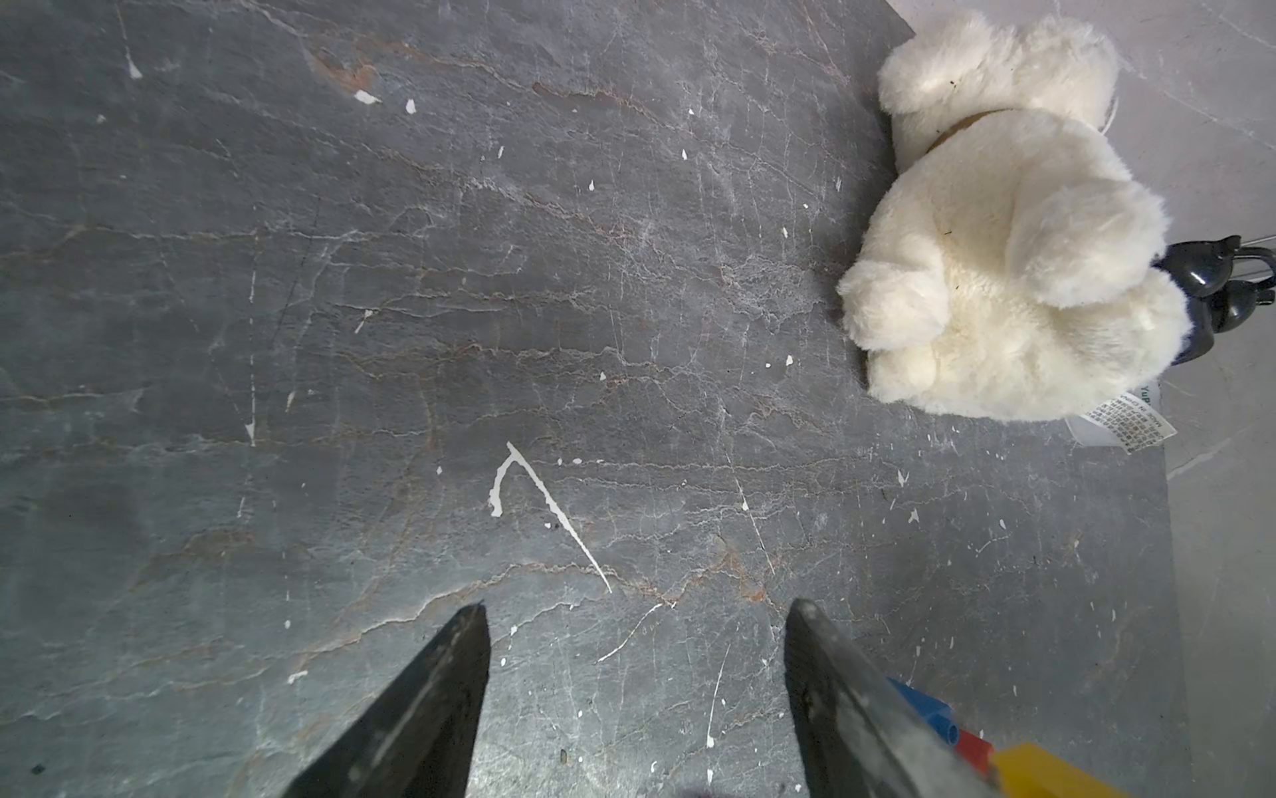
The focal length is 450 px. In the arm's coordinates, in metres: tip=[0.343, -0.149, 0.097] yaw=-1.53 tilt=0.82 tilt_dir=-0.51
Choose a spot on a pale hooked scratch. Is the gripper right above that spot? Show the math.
Pale hooked scratch: pixel (516, 455)
Spot straight below the gripper: (527, 566)
Offset right in the image ≈ -0.006 m
Offset up in the image ≈ 0.038 m
Image right, in the arm's axes = (cos(yaw), sin(yaw)) = (cos(-1.53), sin(-1.53)) = (0.041, -0.999)
Image up, in the arm's axes = (-sin(yaw), cos(yaw)) = (0.999, 0.041)
Move = offset right × image right + offset up × image up = -0.006 × (0.041, -0.999) + 0.038 × (0.999, 0.041) = (0.038, 0.008) m
New position = tip + move = (0.343, -0.149) + (0.038, 0.008) = (0.381, -0.141) m
Length of the move = √(0.038² + 0.008²) = 0.039 m
Lined up (within 0.02 m)? 0.039 ≥ 0.02, so no
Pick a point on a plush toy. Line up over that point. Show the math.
Plush toy: pixel (1012, 308)
Spot straight below the gripper: (527, 566)
Offset right in the image ≈ 0.223 m
Offset up in the image ≈ 0.109 m
Image right, in the arm's axes = (cos(yaw), sin(yaw)) = (cos(-1.53), sin(-1.53)) = (0.041, -0.999)
Image up, in the arm's axes = (-sin(yaw), cos(yaw)) = (0.999, 0.041)
Move = offset right × image right + offset up × image up = 0.223 × (0.041, -0.999) + 0.109 × (0.999, 0.041) = (0.118, -0.218) m
New position = tip + move = (0.343, -0.149) + (0.118, -0.218) = (0.461, -0.367) m
Length of the move = √(0.118² + (-0.218)²) = 0.248 m
Already lined up (within 0.02 m)? 0.248 ≥ 0.02, so no
